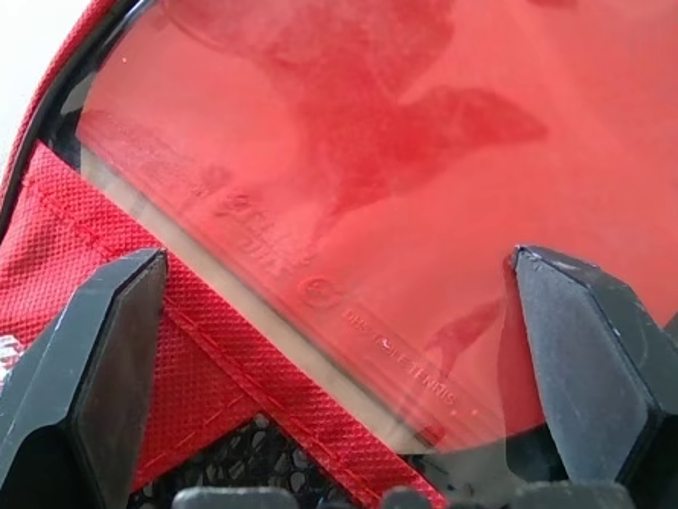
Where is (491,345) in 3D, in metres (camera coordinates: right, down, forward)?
(0.030, 0.018, 0.121)

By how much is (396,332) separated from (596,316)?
40 mm

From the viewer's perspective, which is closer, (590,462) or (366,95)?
(590,462)

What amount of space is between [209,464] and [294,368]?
0.93 inches

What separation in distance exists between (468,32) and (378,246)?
60 millimetres

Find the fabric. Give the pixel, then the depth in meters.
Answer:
(8,293), 0.117 meters

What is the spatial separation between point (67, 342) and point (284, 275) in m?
0.050

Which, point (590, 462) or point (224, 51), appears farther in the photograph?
point (224, 51)

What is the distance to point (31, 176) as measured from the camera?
129mm

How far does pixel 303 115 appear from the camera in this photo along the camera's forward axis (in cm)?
13.8

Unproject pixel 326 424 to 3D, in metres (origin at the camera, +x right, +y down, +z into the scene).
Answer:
(-0.002, 0.031, 0.109)

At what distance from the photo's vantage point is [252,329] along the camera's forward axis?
0.377ft

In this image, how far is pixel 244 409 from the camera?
0.111m

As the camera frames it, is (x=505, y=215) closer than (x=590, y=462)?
No

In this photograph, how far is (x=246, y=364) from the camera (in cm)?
11.3

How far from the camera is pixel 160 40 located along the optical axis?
5.71 inches

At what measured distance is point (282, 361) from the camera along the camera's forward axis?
11.3 centimetres

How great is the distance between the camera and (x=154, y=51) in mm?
144
